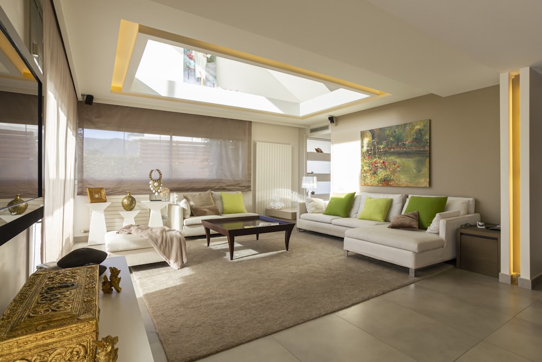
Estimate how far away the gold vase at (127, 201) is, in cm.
554.7
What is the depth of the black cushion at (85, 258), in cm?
193.1
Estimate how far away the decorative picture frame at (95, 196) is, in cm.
532.0
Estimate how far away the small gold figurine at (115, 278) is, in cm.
178.7
